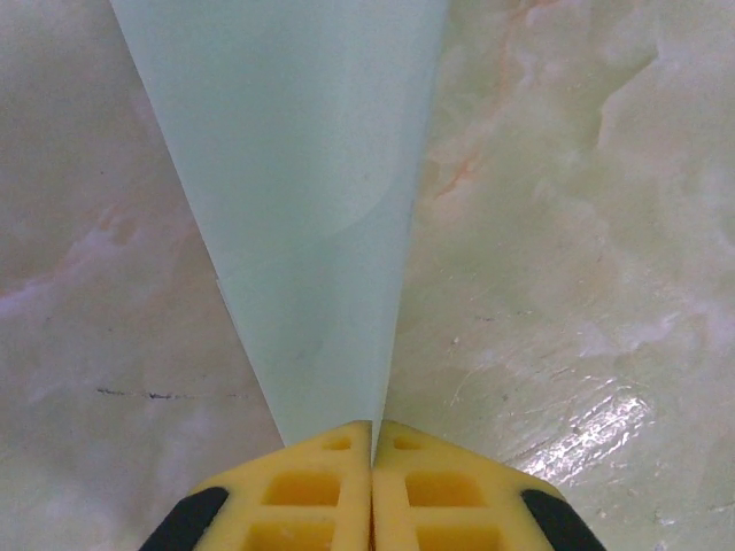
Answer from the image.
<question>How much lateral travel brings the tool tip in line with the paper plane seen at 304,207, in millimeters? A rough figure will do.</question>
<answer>left: 16 mm</answer>
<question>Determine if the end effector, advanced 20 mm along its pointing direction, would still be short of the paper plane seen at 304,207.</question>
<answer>yep</answer>
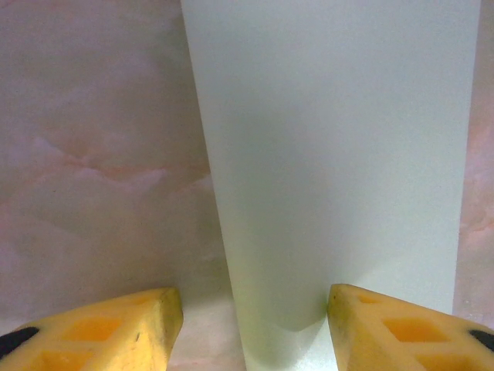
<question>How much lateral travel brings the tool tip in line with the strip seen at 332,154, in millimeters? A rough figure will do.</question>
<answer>right: 25 mm</answer>
